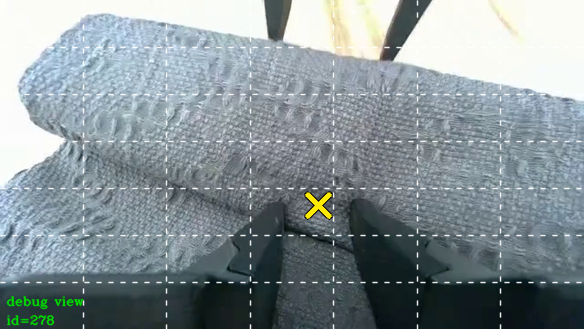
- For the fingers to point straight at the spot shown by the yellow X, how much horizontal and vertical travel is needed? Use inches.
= 0.1 to the left / 0.3 up
